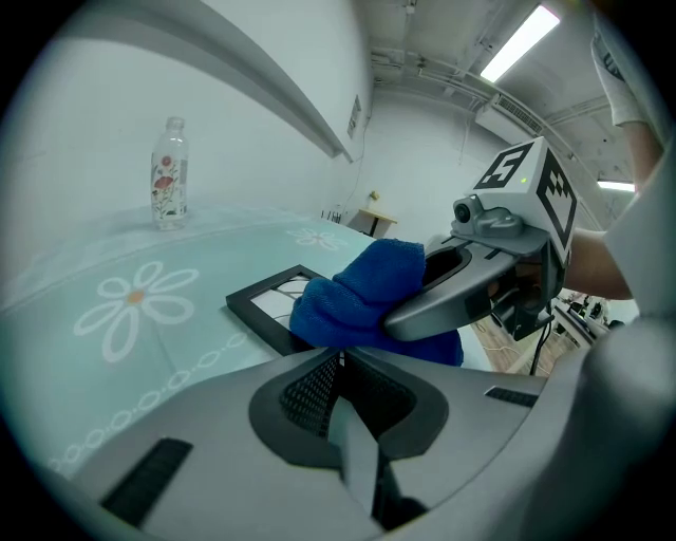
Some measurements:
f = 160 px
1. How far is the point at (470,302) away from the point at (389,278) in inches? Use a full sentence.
distance from the point at (470,302) to the point at (389,278) is roughly 2.1 inches
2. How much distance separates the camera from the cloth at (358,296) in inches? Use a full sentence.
The z-distance from the camera to the cloth at (358,296) is 4.2 inches.
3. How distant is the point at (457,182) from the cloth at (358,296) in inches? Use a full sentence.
distance from the cloth at (358,296) to the point at (457,182) is roughly 127.1 inches
